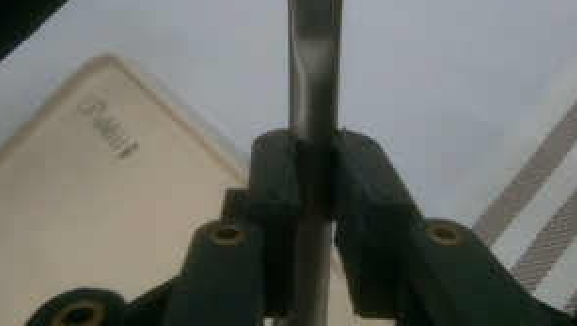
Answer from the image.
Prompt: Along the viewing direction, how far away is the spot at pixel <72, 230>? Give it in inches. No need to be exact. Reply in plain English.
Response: Along the camera's viewing axis, the spot at pixel <72, 230> is 12 inches out.

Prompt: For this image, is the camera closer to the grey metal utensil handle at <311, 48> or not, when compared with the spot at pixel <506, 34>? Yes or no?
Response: yes

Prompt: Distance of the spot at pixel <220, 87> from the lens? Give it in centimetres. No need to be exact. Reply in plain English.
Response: Relative to the camera, the spot at pixel <220, 87> sits at a depth of 32 centimetres.

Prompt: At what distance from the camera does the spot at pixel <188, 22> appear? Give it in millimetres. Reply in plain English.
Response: The estimated depth of the spot at pixel <188, 22> from the camera is 374 millimetres.

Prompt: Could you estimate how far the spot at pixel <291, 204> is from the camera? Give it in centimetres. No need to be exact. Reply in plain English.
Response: From the viewpoint of this photo, the spot at pixel <291, 204> is 7 centimetres away.

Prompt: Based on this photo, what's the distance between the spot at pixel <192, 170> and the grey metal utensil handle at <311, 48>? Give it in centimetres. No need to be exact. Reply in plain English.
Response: Measured in 3D, the distance from the spot at pixel <192, 170> to the grey metal utensil handle at <311, 48> is 22 centimetres.

